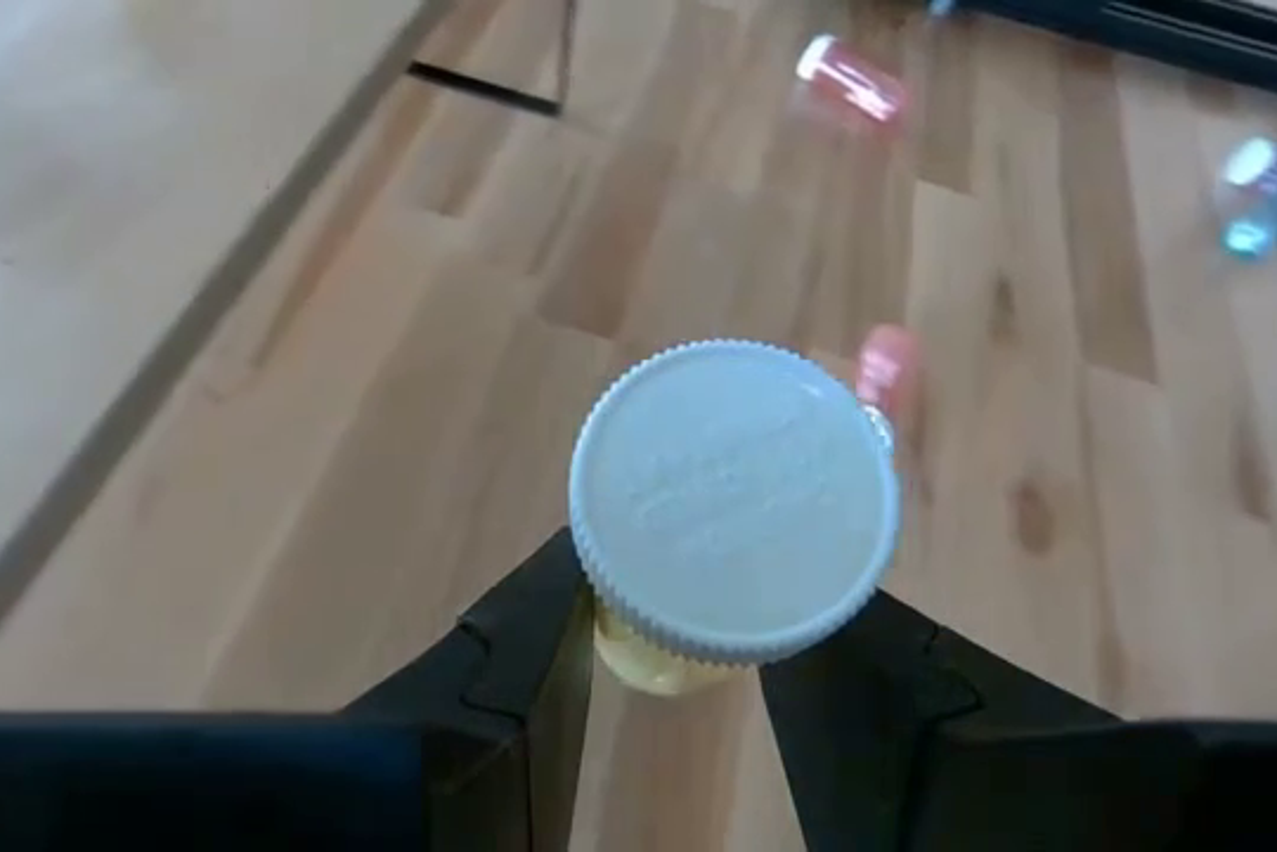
Please work out how wide the white cap near [734, 486] is. Use a full sentence. To fit around the white cap near [734, 486], the fingers should spread 0.029 meters.
depth from camera for the white cap near [734, 486]
Use a full sentence. From where the picture was taken, the white cap near [734, 486] is about 0.069 meters away.
